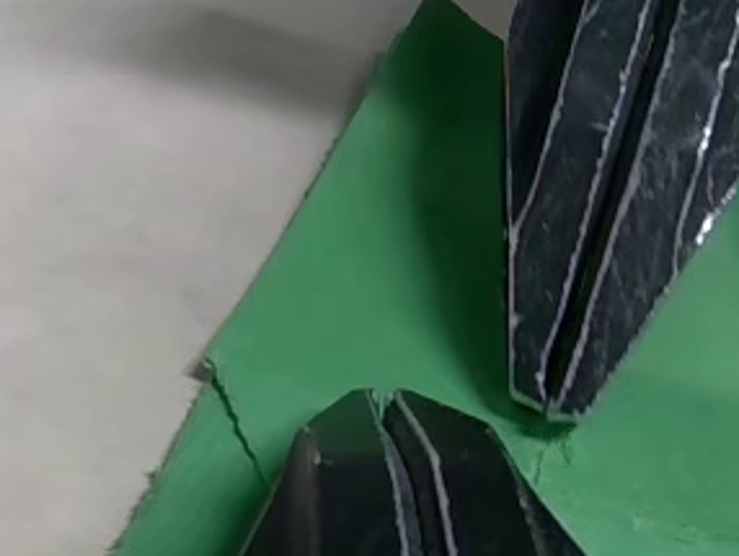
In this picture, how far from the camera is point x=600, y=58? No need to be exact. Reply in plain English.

About 11 cm.

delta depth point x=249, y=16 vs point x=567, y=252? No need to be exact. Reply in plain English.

About 5 cm.

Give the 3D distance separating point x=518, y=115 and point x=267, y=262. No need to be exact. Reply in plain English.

About 3 cm apart.

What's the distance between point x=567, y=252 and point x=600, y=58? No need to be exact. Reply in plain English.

Around 2 cm, point to point.

